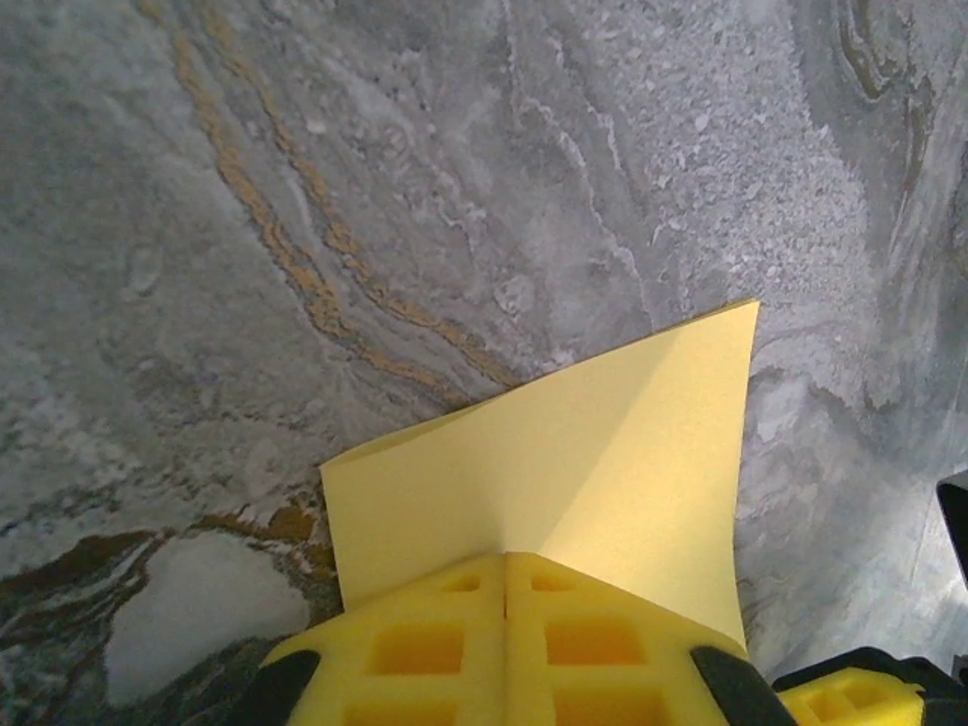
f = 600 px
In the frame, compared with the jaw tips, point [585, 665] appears lower.
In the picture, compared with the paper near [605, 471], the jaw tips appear lower.
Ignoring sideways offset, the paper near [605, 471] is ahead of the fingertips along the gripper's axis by 1.9 cm.
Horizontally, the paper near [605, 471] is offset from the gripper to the right.
